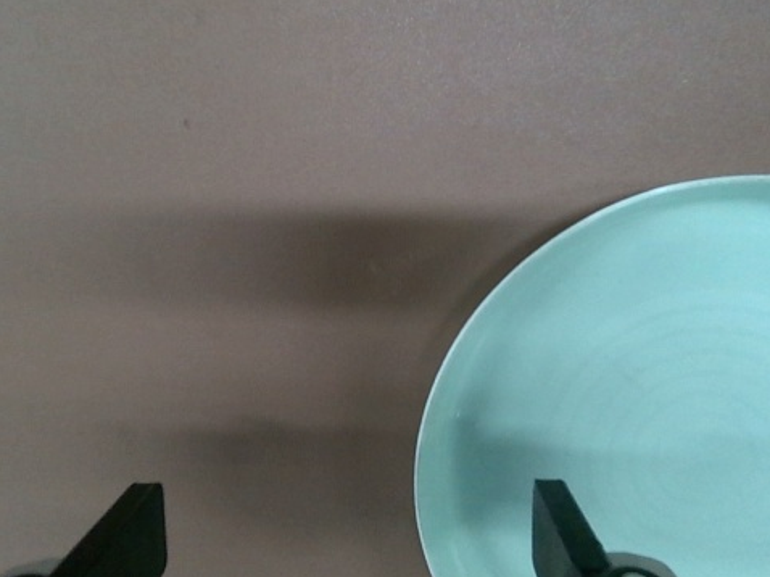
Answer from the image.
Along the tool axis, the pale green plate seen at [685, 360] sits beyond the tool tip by 2.9 centimeters.
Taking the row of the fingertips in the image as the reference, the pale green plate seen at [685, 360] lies above it.
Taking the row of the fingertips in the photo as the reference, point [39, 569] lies below it.
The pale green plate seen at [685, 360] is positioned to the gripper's right.
